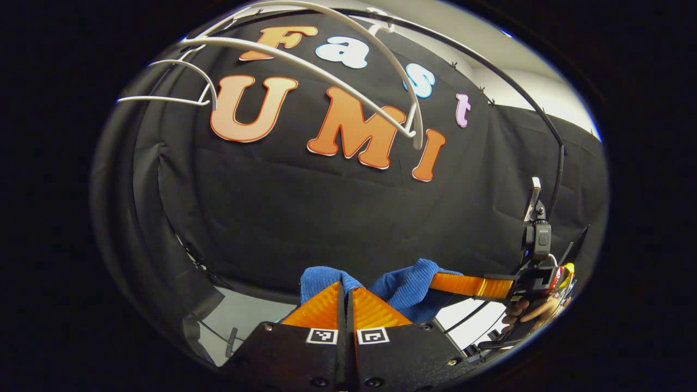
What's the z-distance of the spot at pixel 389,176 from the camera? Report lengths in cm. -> 74.4 centimetres
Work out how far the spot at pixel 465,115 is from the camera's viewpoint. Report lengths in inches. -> 28.9 inches
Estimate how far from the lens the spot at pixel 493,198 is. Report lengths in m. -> 0.740 metres
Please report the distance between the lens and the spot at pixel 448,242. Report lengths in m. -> 0.935 metres
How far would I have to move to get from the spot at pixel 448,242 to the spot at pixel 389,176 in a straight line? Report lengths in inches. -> 25.4 inches
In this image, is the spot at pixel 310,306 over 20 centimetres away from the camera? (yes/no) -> No
